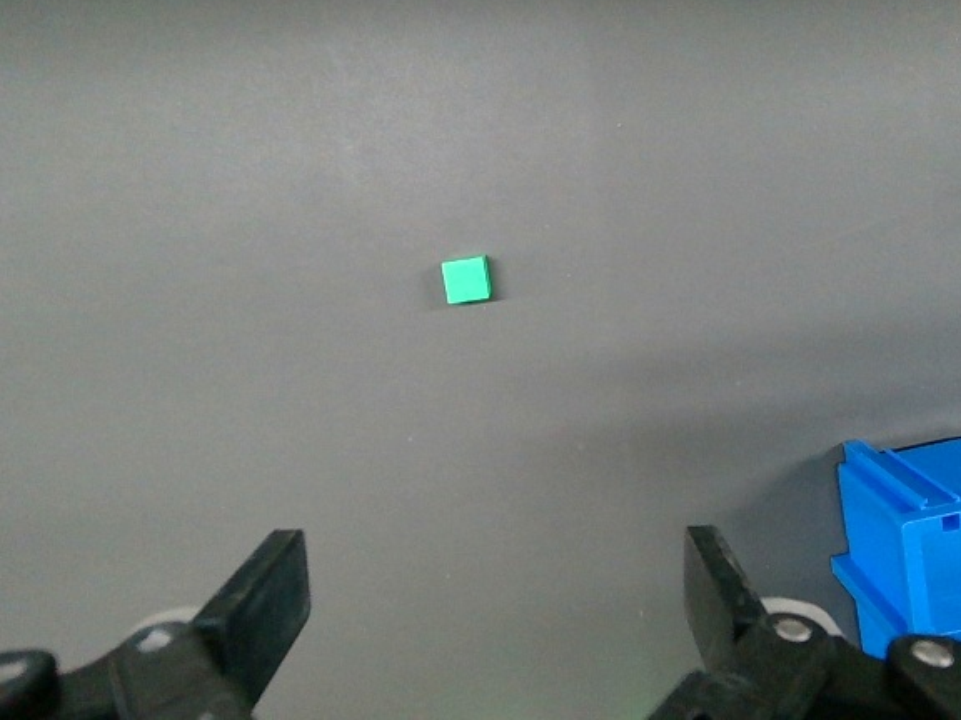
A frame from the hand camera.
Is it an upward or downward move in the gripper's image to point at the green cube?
up

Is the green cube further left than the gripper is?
yes

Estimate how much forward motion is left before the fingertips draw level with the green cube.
15.2 inches

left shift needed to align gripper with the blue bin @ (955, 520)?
no

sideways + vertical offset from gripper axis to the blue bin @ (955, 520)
12.2 inches to the right / 4.1 inches down

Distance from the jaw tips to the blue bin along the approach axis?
11.5 inches

